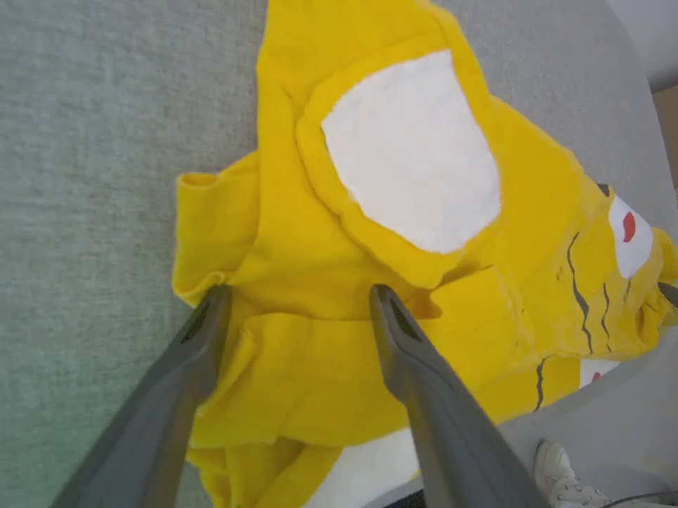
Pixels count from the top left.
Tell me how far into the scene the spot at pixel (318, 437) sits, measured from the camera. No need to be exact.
Around 0.10 metres
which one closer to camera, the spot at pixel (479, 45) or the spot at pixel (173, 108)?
The spot at pixel (173, 108)
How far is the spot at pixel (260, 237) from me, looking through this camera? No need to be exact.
Around 0.09 metres
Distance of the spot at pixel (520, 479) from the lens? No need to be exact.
Around 0.06 metres
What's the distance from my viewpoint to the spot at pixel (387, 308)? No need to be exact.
Around 0.09 metres
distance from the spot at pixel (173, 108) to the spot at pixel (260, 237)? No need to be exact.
Around 0.04 metres
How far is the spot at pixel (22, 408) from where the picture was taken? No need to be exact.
Around 0.08 metres
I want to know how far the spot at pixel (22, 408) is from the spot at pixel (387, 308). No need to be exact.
Around 0.09 metres
